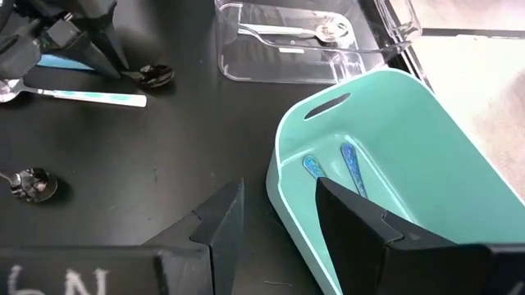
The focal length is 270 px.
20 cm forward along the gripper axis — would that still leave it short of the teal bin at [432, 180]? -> no
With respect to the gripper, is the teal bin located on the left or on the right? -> right
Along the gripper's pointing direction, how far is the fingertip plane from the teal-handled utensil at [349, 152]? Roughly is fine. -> 23 cm
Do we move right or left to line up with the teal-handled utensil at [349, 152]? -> right
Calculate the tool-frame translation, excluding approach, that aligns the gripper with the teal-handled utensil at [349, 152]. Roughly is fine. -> right 11 cm and down 8 cm
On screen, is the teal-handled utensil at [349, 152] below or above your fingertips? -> above
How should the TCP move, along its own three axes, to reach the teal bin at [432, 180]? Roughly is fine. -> right 18 cm, down 9 cm and forward 17 cm
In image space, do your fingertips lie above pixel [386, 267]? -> yes
